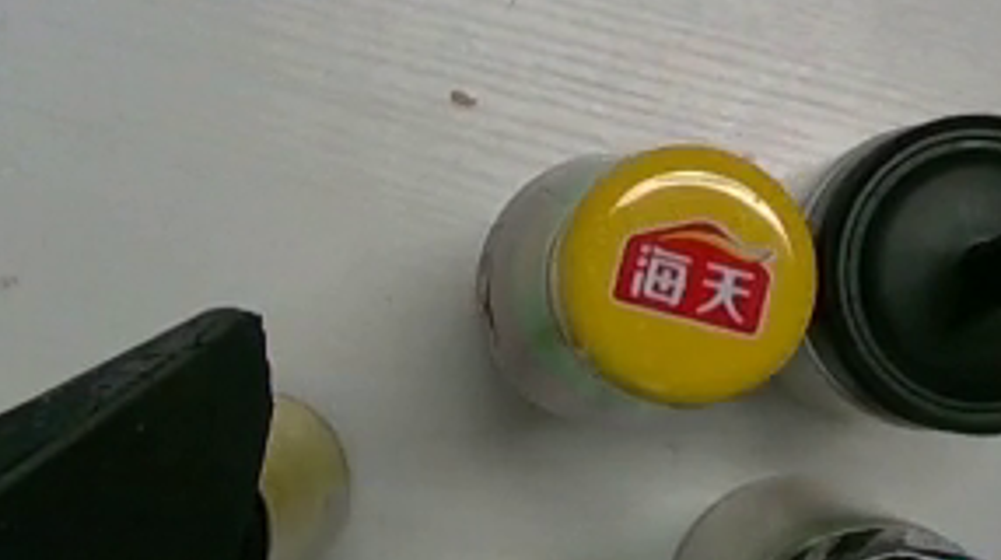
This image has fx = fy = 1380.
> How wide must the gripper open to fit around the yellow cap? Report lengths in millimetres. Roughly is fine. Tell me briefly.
Probably around 32 mm.
